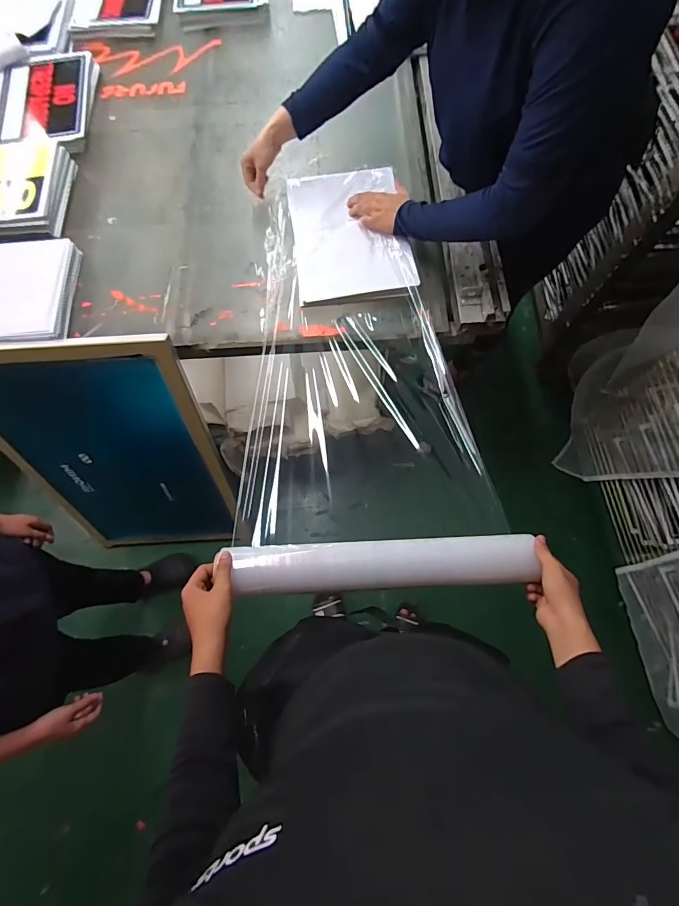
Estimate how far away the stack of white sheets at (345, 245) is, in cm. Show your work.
Edge pixels: (342, 173), (360, 299)
Real size ~ 29.0 cm
Apparent size = sqrt((360 - 342)**2 + (299 - 173)**2) = 127 px
Focal length ~ 400 px
Depth = focal length * real size / apparent size = 400 * 29.0 / 127 = 91.3 cm
